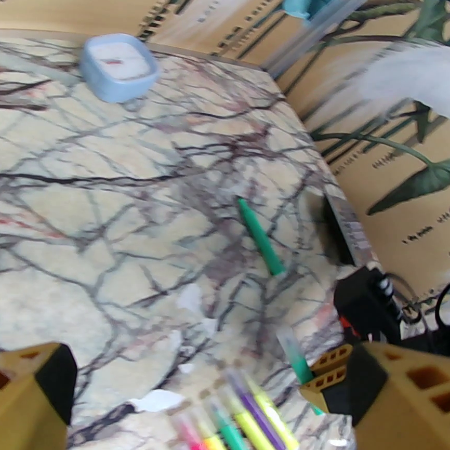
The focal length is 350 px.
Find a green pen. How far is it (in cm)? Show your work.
Pixel: (255, 230)
Opposite edges: (238, 197), (279, 273)
Size in pixels = √((279 − 238)² + (273 − 197)²) = 86 px
Real size ≈ 11.4 cm
Distance = focal length × real size ÷ size in pixels = 350 × 11.4 ÷ 86 = 46.4 cm
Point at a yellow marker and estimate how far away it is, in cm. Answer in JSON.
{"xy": [249, 425], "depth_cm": 28.8}
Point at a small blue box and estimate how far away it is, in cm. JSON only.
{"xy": [119, 69], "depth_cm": 39.7}
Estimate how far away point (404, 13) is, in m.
0.61
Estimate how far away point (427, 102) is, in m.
0.63
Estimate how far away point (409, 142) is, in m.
0.68
